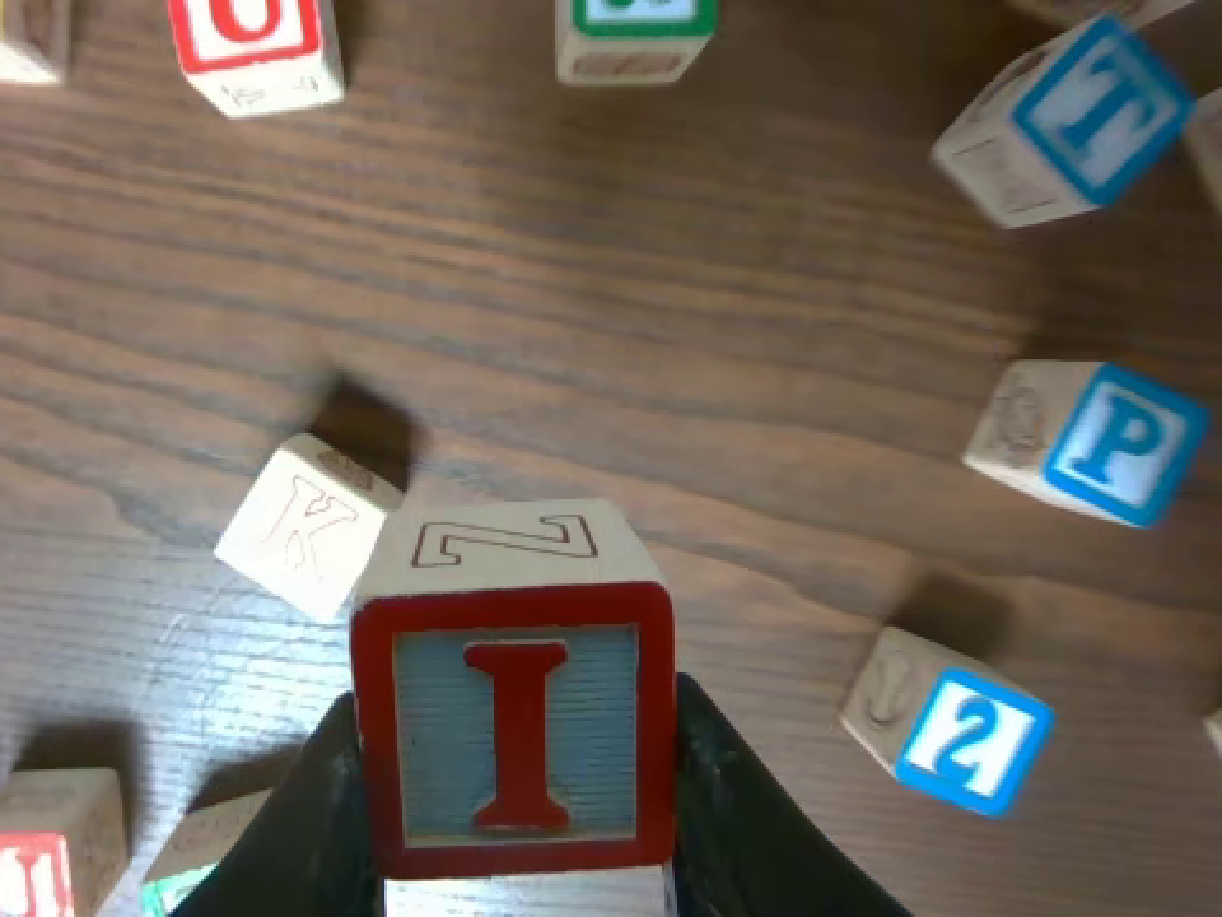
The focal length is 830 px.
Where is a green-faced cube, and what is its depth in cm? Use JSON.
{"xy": [632, 42], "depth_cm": 17.1}
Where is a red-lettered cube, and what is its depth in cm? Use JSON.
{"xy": [258, 47], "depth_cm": 16.6}
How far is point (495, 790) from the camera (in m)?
0.079
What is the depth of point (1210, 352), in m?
0.211
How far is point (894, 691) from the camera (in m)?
0.202
